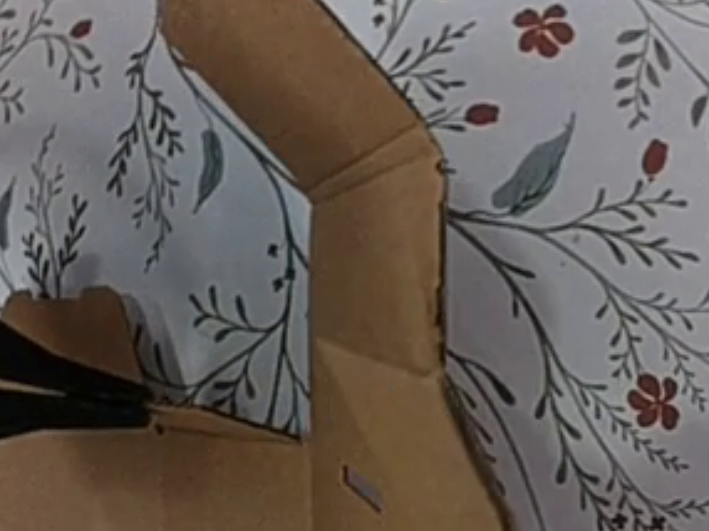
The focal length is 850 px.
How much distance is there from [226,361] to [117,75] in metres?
0.12

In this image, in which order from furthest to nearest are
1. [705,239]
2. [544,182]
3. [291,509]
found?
[291,509], [544,182], [705,239]

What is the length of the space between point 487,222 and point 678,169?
5.3 centimetres

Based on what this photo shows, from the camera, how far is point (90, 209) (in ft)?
0.97

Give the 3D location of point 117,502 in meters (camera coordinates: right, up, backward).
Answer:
(-0.082, -0.079, -0.275)

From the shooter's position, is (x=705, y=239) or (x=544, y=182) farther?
(x=544, y=182)

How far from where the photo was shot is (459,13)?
0.24 metres

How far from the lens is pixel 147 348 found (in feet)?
0.91

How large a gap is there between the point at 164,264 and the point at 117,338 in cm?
3.2

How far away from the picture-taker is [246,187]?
0.27 metres

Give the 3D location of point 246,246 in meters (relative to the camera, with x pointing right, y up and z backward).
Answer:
(-0.033, 0.006, -0.262)

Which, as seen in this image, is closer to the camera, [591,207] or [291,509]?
[591,207]

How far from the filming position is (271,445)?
0.25 m

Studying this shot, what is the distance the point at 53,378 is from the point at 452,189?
0.12m

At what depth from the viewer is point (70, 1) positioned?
316 millimetres

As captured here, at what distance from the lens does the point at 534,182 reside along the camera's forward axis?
0.22 meters

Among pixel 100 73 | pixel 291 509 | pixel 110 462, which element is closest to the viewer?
pixel 291 509

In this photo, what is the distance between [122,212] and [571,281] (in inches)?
6.19

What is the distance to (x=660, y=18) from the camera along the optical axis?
0.21 metres

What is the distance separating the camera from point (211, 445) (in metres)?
0.26

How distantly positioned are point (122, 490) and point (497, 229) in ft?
0.50

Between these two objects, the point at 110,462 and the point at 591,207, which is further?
the point at 110,462

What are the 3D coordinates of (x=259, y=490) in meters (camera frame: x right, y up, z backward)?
(-0.029, -0.067, -0.248)
